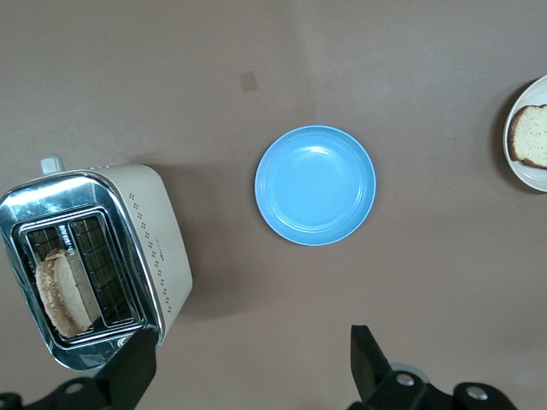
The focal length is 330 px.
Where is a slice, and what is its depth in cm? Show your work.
Position in the image: (528, 123)
Edge pixels: (527, 106), (527, 165)
Apparent span = 165 - 106 = 59 px
Physical span ≈ 9.7 cm
Distance = focal length * physical span / apparent span = 330 * 9.7 / 59 = 54.3 cm
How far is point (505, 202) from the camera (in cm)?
58.0
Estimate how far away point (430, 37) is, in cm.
52.9
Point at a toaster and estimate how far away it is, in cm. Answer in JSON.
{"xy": [108, 215], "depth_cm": 38.6}
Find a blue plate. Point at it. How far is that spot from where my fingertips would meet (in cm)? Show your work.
Where the fingertips would meet: pixel (255, 333), depth ≈ 16.4 cm
Blue plate: pixel (316, 178), depth ≈ 55.6 cm
Forward = object depth - fingertip depth = 55.6 - 16.4 = 39.2 cm
Right of the fingertips ≈ 7.8 cm
Down from the fingertips ≈ -11.2 cm
Straight-line distance = sqrt(forward^2 + right^2 + down^2) = sqrt(39.2^2 + 7.8^2 + (-11.2)^2) = 41.5 cm
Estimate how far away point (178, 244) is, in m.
0.53
